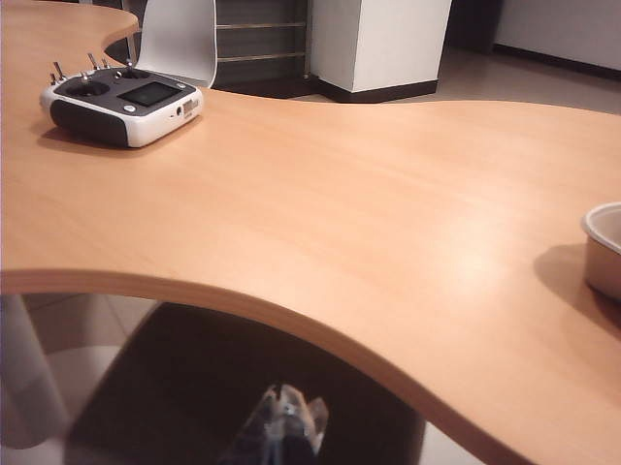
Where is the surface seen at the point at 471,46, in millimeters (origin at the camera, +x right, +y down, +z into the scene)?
(2050, -2532, 5960)

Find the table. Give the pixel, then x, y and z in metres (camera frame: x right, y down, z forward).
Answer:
(368, 222), at (0.048, -0.011, 0.429)

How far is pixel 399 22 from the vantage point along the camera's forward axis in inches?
130.46

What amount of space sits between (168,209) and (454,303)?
0.276 m

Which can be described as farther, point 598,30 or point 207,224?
point 598,30

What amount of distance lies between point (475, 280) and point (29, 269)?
0.351 meters

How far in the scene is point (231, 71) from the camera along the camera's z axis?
3.274 meters

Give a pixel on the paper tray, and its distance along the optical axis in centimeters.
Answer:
(604, 248), 33.1 centimeters

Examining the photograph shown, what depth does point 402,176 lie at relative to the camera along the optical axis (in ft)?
1.716

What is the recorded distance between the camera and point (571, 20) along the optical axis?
16.503ft

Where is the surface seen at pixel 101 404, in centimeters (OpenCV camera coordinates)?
(-28.8, 22.6, 58.6)

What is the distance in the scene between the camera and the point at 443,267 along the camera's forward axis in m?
0.372

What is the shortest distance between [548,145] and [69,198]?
24.34 inches

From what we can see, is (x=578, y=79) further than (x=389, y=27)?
Yes

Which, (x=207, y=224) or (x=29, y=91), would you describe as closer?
(x=207, y=224)

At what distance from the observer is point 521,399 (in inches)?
10.38

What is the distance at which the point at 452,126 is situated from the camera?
2.253ft

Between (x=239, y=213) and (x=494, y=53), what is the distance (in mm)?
6253

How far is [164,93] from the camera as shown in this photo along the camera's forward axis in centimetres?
59.7
